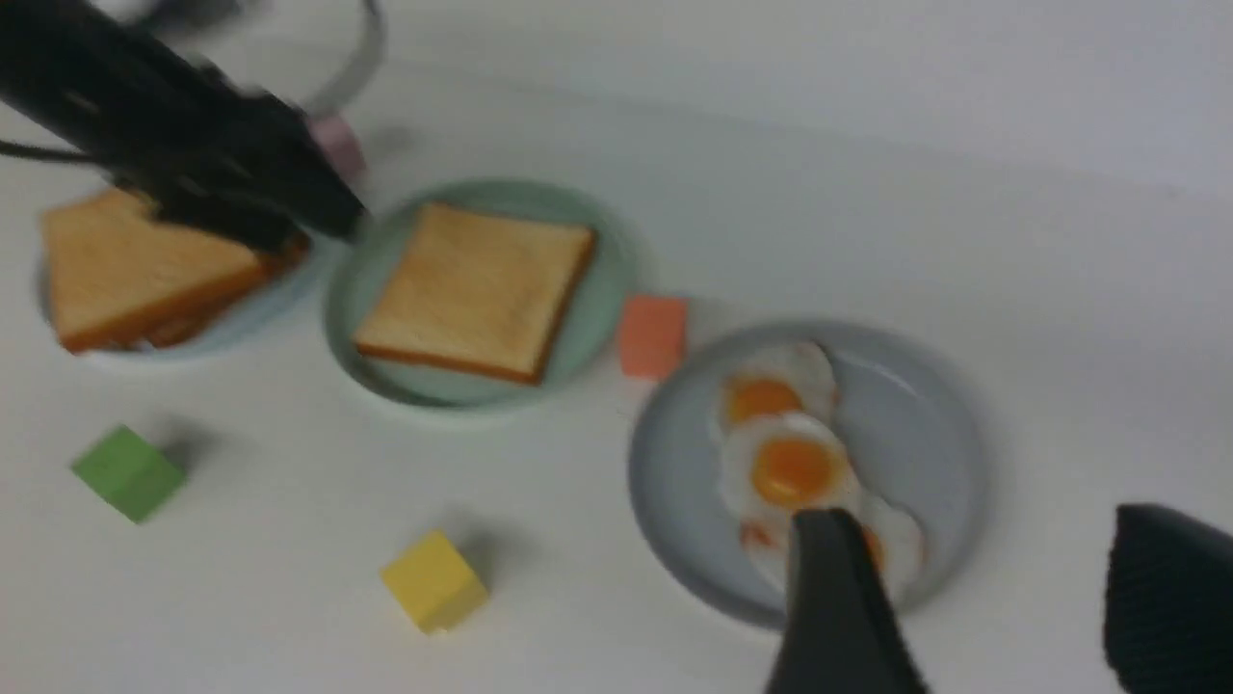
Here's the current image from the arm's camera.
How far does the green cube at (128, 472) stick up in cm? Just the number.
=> 3.6
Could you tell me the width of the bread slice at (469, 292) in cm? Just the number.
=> 11.3
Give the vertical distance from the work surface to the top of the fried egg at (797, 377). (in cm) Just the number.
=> 1.8
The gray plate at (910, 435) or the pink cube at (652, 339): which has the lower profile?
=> gray plate
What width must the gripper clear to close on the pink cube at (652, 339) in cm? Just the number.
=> 3.7
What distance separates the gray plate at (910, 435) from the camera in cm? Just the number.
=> 47.6
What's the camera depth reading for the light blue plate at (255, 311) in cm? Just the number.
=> 54.7
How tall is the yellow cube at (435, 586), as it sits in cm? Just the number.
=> 3.6
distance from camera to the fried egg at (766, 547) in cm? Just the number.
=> 43.8
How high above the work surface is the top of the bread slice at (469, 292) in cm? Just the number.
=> 2.9
